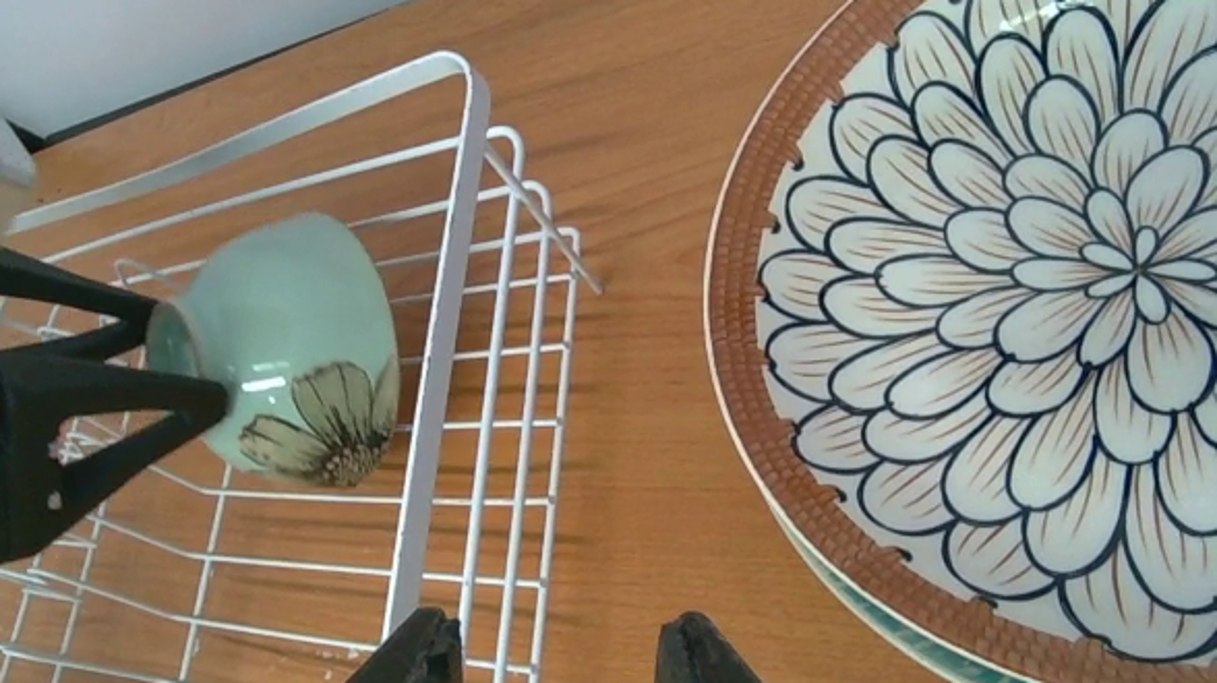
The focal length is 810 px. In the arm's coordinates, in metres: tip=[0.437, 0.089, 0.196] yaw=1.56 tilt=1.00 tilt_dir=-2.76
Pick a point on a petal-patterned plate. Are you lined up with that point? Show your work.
Petal-patterned plate: at (965, 375)
Where the gripper would land, going straight down: (890, 681)
Gap right in the picture: about 0.040 m
Gap up in the picture: about 0.073 m
Picture right, in the arm's axes = (cos(yaw), sin(yaw)) = (cos(1.56), sin(1.56)) = (0.011, 1.000)
Picture up, in the arm's axes = (-sin(yaw), cos(yaw)) = (-1.000, 0.011)
Move = gap right * picture right + gap up * picture up = 0.040 * (0.011, 1.000) + 0.073 * (-1.000, 0.011) = (-0.073, 0.041) m
New position = tip + move = (0.437, 0.089) + (-0.073, 0.041) = (0.364, 0.130) m
Distance to move = sqrt((-0.073)^2 + 0.041^2) = 0.084 m
Lined up (within 0.02 m)? 0.084 >= 0.02, so no
